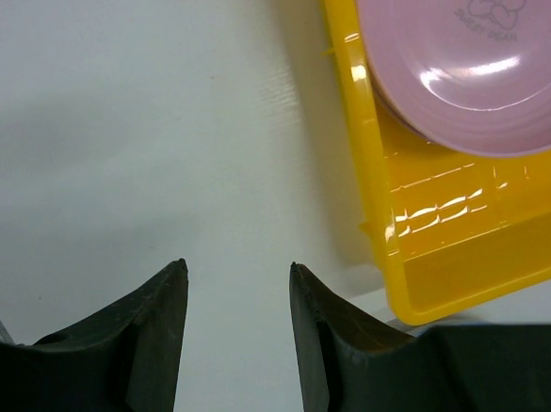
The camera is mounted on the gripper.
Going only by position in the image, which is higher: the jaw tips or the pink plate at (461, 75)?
The pink plate at (461, 75).
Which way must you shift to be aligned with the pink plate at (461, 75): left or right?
right
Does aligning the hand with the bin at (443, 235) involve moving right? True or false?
True.
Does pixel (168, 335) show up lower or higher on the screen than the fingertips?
Lower.
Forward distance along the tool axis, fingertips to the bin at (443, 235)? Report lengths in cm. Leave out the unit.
10.2
